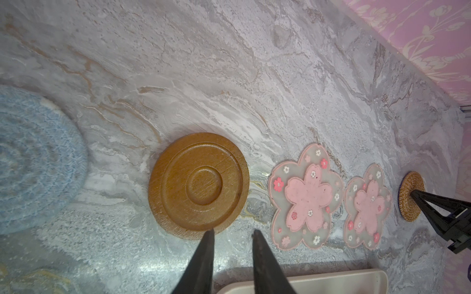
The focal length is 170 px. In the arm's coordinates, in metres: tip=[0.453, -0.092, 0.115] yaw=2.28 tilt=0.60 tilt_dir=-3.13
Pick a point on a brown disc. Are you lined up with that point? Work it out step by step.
Brown disc: at (198, 186)
Going straight down, the gripper lands at: (196, 192)
Offset right in the picture ≈ 0.002 m
Offset up in the picture ≈ 0.006 m
Picture right, in the arm's axes = (cos(yaw), sin(yaw)) = (cos(2.28), sin(2.28)) = (-0.651, 0.759)
Picture up, in the arm's axes = (-sin(yaw), cos(yaw)) = (-0.759, -0.651)
Move = offset right * picture right + offset up * picture up = 0.002 * (-0.651, 0.759) + 0.006 * (-0.759, -0.651) = (-0.006, -0.002) m
New position = tip + move = (0.453, -0.092) + (-0.006, -0.002) = (0.447, -0.094) m
Distance to move = sqrt((-0.006)^2 + (-0.002)^2) = 0.006 m
Lined up (within 0.02 m)? 0.006 < 0.02, so yes
